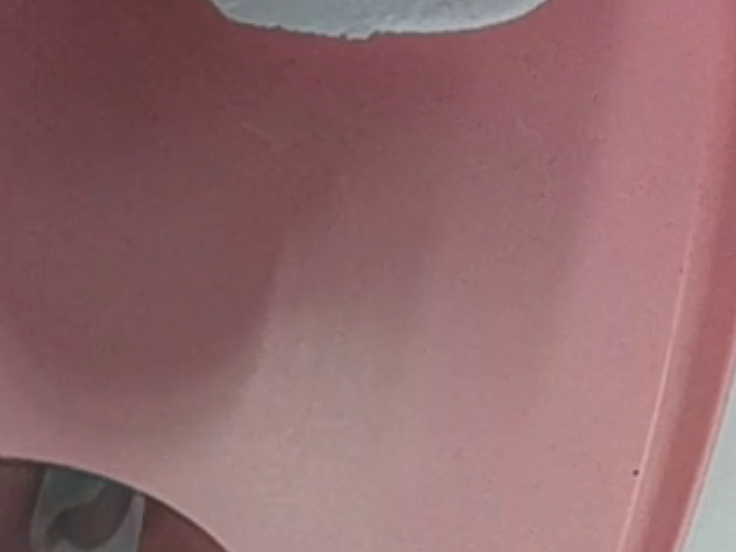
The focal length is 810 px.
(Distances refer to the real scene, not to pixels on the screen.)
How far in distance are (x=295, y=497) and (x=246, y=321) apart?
0.041 metres

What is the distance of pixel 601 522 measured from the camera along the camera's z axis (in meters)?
0.171

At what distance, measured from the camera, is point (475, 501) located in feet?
0.543

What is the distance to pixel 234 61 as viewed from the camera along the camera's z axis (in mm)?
130

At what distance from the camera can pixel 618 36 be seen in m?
0.133

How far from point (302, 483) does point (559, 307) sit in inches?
2.45

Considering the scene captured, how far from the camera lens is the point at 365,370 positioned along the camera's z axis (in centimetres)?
15.2

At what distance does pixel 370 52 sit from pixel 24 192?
0.065 metres

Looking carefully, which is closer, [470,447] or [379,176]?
[379,176]

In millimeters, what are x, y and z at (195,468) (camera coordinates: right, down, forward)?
(-35, 39, 157)

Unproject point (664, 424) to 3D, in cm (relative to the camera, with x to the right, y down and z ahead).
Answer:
(6.4, 3.0, 16.2)

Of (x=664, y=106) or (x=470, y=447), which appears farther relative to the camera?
(x=470, y=447)

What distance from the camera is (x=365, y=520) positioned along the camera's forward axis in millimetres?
165

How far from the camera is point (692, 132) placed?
14.1 centimetres

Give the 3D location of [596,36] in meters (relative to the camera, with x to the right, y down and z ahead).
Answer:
(0.040, -0.042, 0.133)

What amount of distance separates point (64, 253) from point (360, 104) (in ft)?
0.195

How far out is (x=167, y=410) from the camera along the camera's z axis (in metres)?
0.152

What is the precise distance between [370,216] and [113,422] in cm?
6.5

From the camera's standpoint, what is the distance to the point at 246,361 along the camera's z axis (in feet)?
0.490

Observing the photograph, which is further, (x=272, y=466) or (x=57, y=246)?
(x=272, y=466)

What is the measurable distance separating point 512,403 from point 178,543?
3.39 inches
